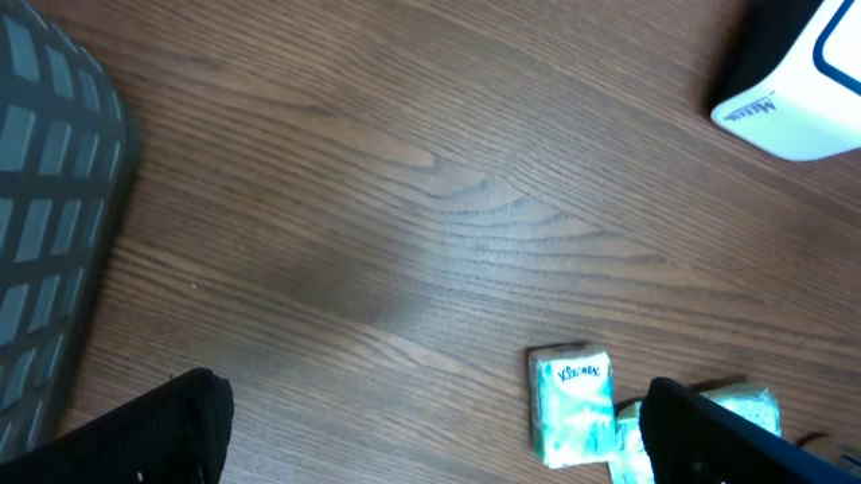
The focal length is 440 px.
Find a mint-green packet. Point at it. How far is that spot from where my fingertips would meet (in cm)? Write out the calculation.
Where the fingertips would meet: at (428, 398), depth ≈ 9.5 cm
Mint-green packet: at (569, 369), depth ≈ 28.6 cm
Ahead = object depth - fingertip depth = 28.6 - 9.5 = 19.1 cm
Right of the fingertips ≈ 9.1 cm
Down from the fingertips ≈ 4.9 cm
Straight-line distance = √(ahead² + right² + down²) = √(19.1² + 9.1² + 4.9²) = 21.7 cm
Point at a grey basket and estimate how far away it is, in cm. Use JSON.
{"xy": [67, 135], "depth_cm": 18.1}
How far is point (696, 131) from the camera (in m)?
0.321
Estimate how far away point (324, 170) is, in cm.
28.5
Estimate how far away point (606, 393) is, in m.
0.289
